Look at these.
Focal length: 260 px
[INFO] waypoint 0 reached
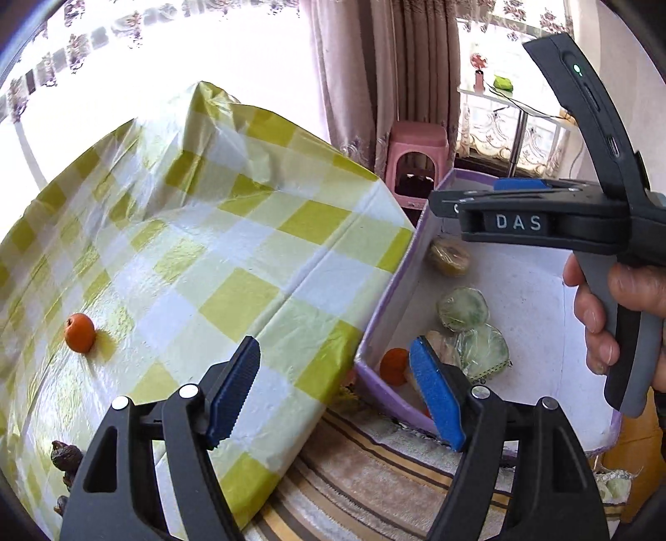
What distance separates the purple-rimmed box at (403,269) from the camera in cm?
20.7 centimetres
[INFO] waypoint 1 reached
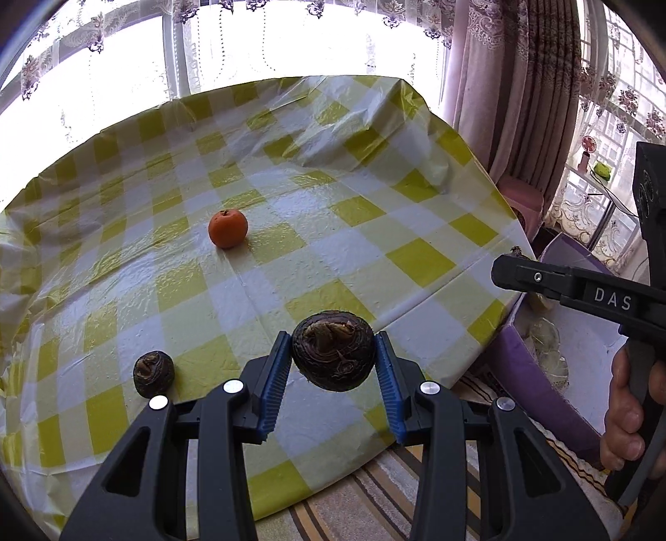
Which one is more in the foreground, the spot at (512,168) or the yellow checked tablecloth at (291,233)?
the yellow checked tablecloth at (291,233)
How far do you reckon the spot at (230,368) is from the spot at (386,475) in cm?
13.6 centimetres
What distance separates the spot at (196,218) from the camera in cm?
31.5 centimetres
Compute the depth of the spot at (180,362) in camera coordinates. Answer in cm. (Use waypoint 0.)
17.0 centimetres
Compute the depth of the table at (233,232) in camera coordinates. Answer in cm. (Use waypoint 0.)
26.4 centimetres
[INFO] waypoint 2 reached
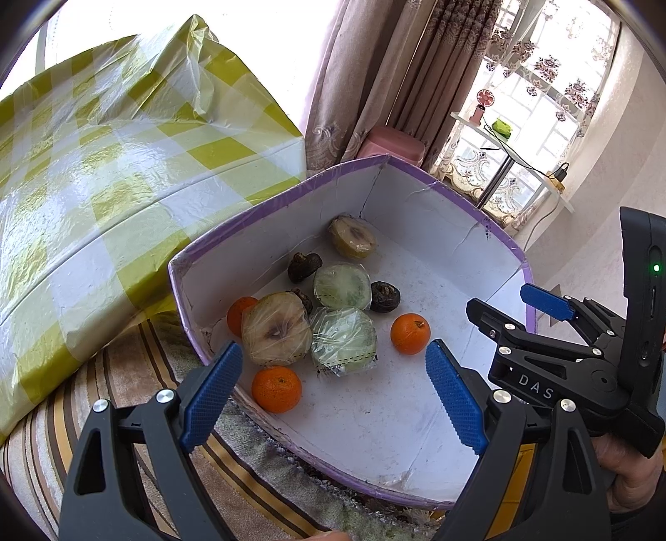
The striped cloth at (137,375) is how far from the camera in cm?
11.1 centimetres
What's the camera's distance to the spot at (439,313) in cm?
31.9 centimetres
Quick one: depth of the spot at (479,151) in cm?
138.5 centimetres
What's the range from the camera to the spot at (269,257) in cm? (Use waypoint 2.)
24.4 centimetres
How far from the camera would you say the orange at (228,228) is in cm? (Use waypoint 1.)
25.1 centimetres
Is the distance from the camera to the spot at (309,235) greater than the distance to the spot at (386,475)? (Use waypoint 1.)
yes
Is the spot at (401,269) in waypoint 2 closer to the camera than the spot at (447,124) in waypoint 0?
yes
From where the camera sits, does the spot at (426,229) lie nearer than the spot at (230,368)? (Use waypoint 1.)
no
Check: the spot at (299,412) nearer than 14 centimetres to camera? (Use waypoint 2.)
no
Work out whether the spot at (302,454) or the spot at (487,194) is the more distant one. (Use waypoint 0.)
the spot at (302,454)
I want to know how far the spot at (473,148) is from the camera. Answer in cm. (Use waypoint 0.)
147.7 centimetres
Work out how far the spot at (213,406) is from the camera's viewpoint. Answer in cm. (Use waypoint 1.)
6.3 centimetres
